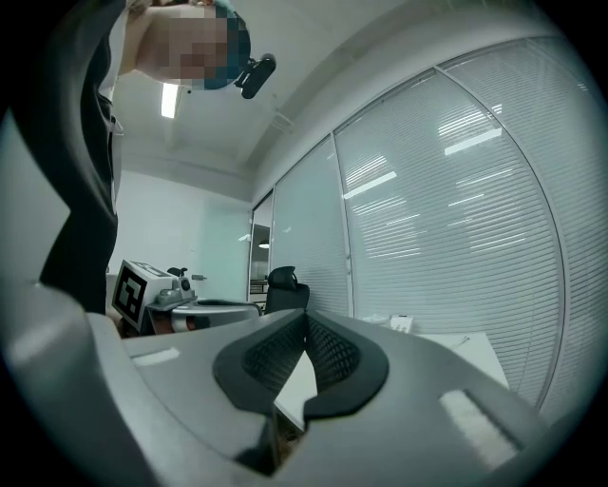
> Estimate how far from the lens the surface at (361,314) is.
0.76 metres.
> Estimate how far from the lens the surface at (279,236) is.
1.64 metres.
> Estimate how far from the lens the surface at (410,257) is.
0.62 metres.
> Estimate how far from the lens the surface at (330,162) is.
1.19 metres.
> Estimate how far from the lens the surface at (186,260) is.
1.82 metres.
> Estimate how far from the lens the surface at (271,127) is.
2.14 metres.
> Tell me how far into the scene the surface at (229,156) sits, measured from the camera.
2.57 metres.
